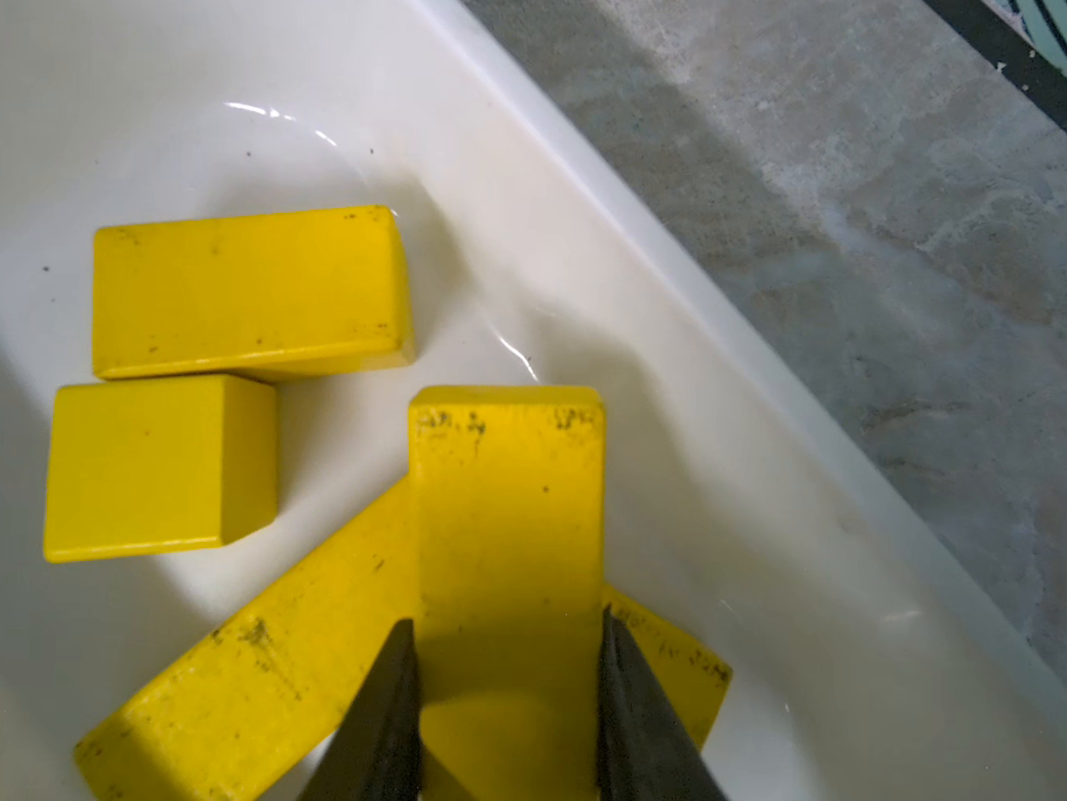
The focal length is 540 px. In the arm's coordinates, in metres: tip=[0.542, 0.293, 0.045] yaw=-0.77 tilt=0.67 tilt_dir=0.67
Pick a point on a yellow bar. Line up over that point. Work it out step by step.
Yellow bar: pixel (510, 501)
Where the gripper would land: (502, 649)
Gap right in the picture: about -0.001 m
Gap up in the picture: about 0.025 m
Picture right, in the arm's axes = (cos(yaw), sin(yaw)) = (cos(-0.77), sin(-0.77)) = (0.718, -0.696)
Picture up, in the arm's axes = (-sin(yaw), cos(yaw)) = (0.696, 0.718)
Move = gap right * picture right + gap up * picture up = -0.001 * (0.718, -0.696) + 0.025 * (0.696, 0.718) = (0.017, 0.019) m
Target = tip + move = (0.542, 0.293) + (0.017, 0.019) = (0.559, 0.312) m
Length of the move = sqrt(0.017^2 + 0.019^2) = 0.025 m
Lined up before the move (within 0.02 m)? 0.025 >= 0.02, so no
